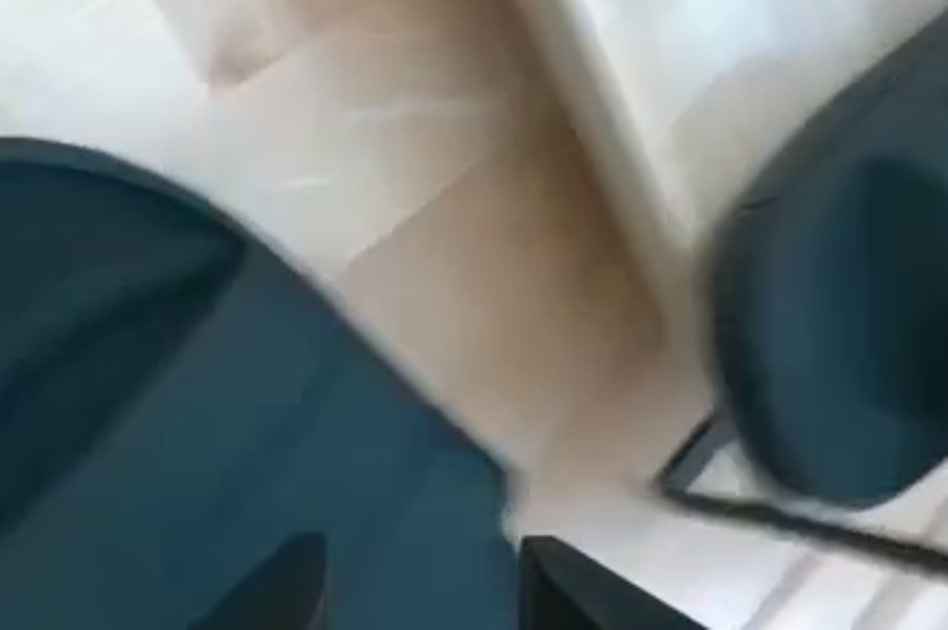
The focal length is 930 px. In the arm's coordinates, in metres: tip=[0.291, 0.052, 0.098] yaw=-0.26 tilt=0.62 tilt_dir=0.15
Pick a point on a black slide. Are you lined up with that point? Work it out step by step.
Black slide: pixel (38, 399)
Going straight down, the gripper lands at: (174, 484)
Error right in the picture: about -0.023 m
Error up in the picture: about 0.018 m
Picture right, in the arm's axes = (cos(yaw), sin(yaw)) = (cos(-0.26), sin(-0.26)) = (0.966, -0.257)
Picture up, in the arm's axes = (-sin(yaw), cos(yaw)) = (0.257, 0.966)
Move = error right * picture right + error up * picture up = -0.023 * (0.966, -0.257) + 0.018 * (0.257, 0.966) = (-0.018, 0.023) m
New position = tip + move = (0.291, 0.052) + (-0.018, 0.023) = (0.273, 0.075) m
Distance to move = sqrt((-0.018)^2 + 0.023^2) = 0.029 m
Lined up (within 0.02 m)? 0.029 >= 0.02, so no
